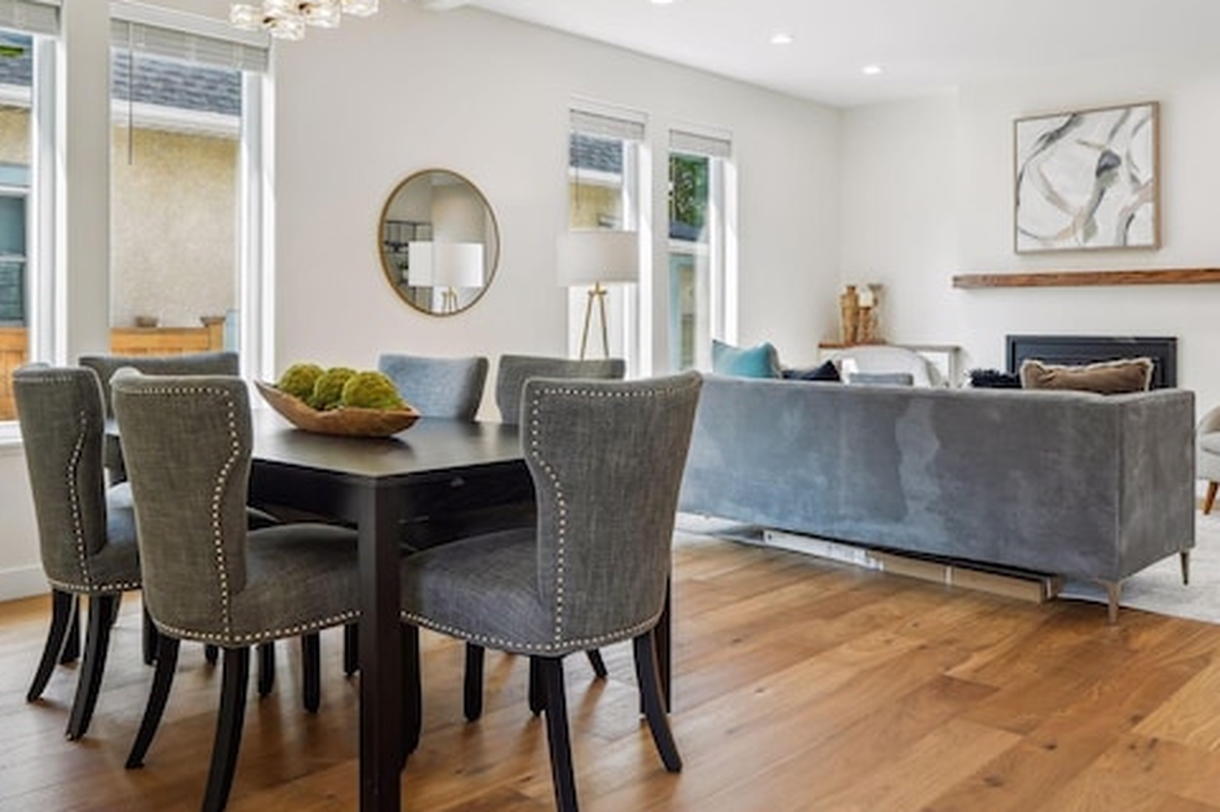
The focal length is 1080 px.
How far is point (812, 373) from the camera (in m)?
4.621
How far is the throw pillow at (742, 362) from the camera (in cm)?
490.0
